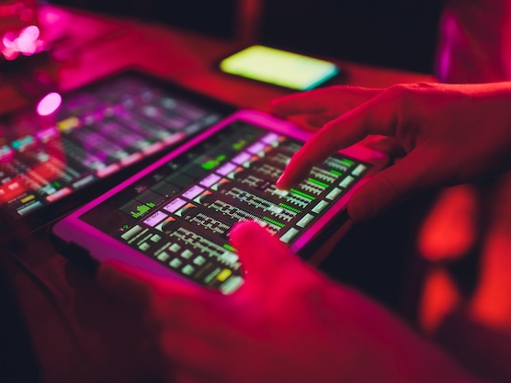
Operator: Can u tell how long the tablet @ <215, 201> is
Use inches. Roughly is fine. Just the number.
Robot: 10
Operator: How far away from the viewer does the tablet @ <215, 201> sit in inches? Roughly is fine. Just the number.
Robot: 21
